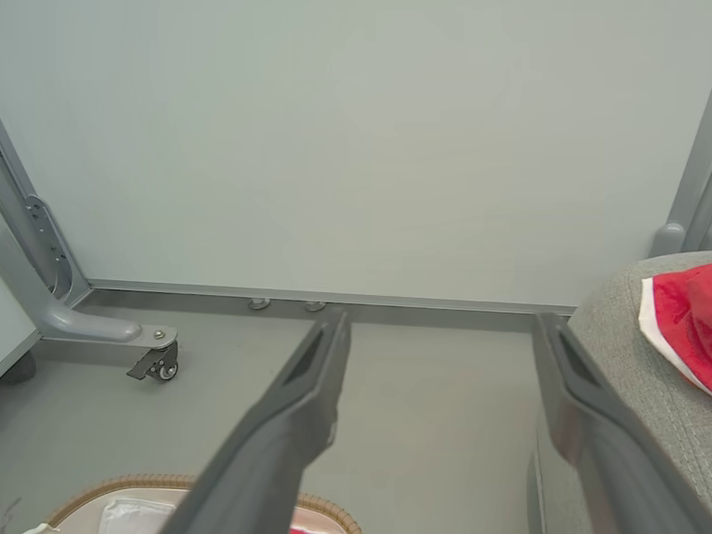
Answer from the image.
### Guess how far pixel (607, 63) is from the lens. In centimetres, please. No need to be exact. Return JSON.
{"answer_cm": 50}

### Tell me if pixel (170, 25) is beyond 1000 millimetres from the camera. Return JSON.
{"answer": false}

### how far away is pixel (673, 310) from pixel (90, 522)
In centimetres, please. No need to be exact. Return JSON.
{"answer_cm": 52}

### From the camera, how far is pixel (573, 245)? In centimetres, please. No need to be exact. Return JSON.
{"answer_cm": 63}

